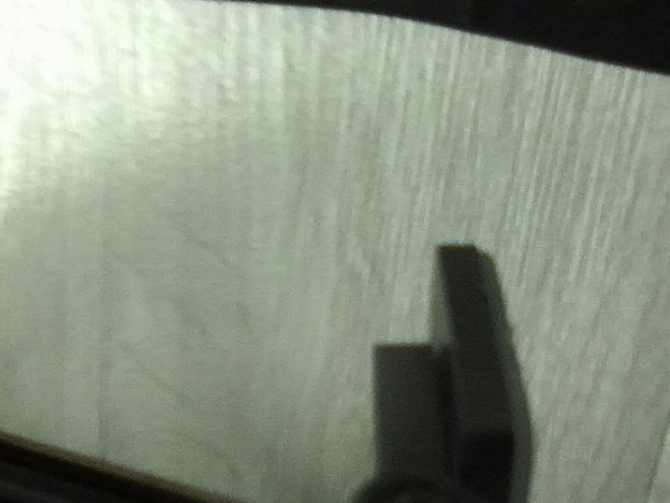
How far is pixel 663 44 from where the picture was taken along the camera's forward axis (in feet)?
0.900

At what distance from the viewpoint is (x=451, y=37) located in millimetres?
293

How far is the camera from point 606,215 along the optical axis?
0.301 metres

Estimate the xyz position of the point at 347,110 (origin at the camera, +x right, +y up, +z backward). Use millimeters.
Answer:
(3, 38, -312)

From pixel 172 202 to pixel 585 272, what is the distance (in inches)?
4.83

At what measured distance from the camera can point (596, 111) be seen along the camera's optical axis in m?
0.289

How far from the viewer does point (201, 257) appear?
0.352 meters

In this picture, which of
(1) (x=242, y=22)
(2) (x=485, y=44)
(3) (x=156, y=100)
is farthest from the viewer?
(3) (x=156, y=100)

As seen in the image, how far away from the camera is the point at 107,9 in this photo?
32.4 cm

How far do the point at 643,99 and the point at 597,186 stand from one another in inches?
1.03

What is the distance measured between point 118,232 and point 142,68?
5.6cm

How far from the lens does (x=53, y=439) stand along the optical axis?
0.408 m

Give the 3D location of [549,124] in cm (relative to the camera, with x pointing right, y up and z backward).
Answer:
(5.4, 3.2, -29.5)

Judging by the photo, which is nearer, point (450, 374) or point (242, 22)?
point (450, 374)

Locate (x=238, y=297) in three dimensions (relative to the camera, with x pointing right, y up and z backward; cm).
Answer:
(-2.9, -1.4, -35.3)

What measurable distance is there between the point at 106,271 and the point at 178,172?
0.047m

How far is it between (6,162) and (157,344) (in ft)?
0.241

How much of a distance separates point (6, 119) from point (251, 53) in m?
0.087

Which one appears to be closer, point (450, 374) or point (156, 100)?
point (450, 374)

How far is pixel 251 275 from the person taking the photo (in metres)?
0.348

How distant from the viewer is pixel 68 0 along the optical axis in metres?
0.327

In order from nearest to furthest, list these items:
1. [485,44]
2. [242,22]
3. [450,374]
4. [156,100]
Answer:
[450,374] < [485,44] < [242,22] < [156,100]
